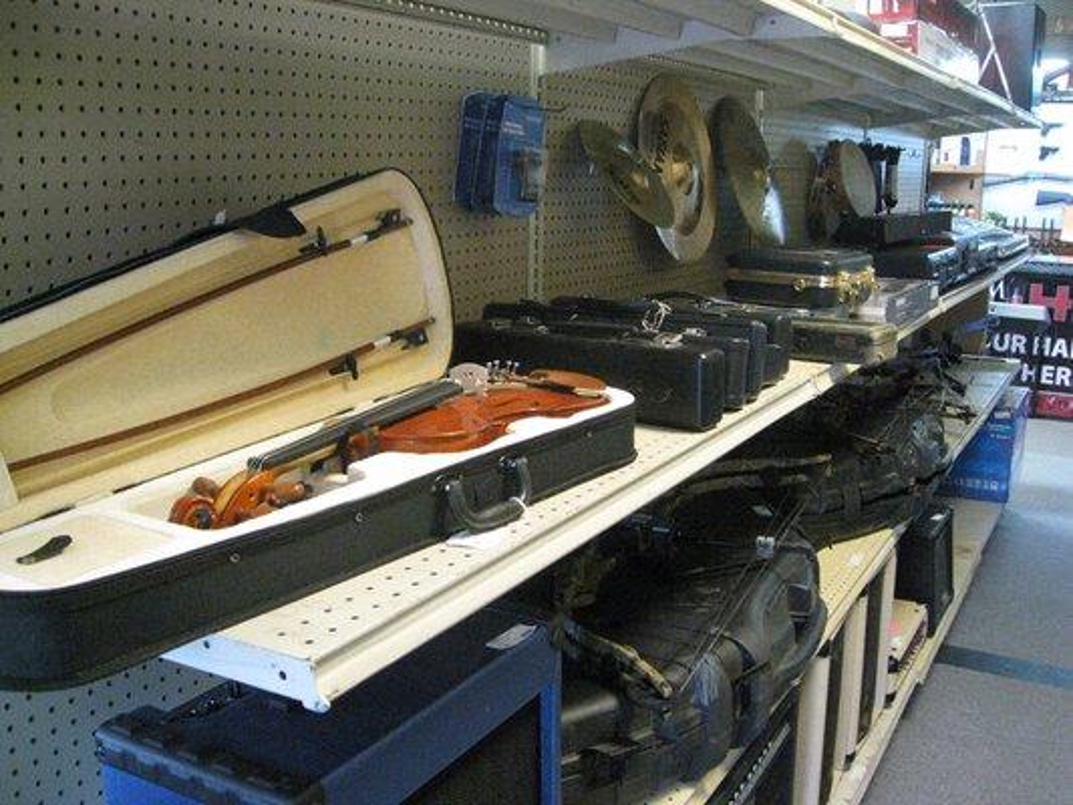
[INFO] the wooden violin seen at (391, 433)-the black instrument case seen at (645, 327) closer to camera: the wooden violin
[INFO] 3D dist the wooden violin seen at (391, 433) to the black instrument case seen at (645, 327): 45 cm
